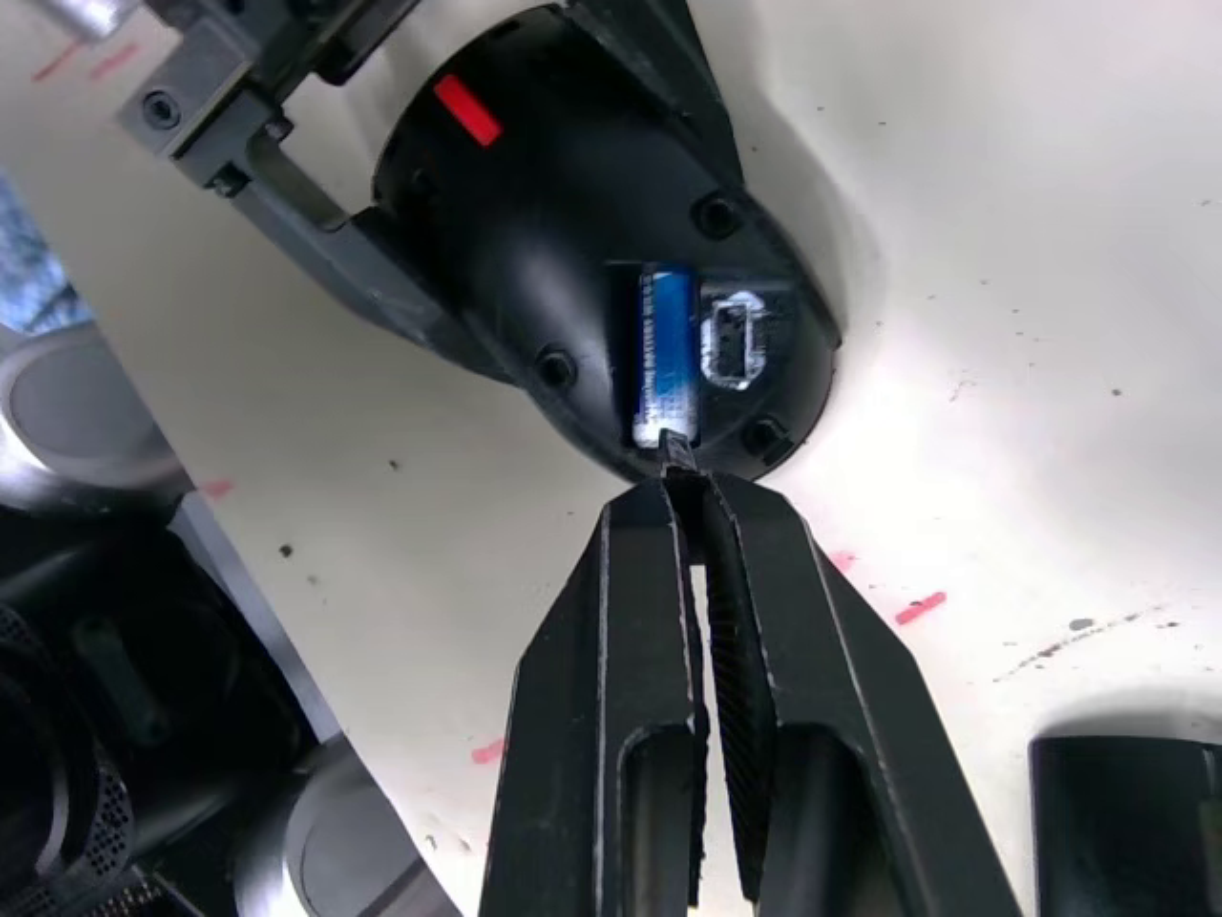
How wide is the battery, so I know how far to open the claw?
10 mm
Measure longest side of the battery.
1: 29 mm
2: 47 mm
1
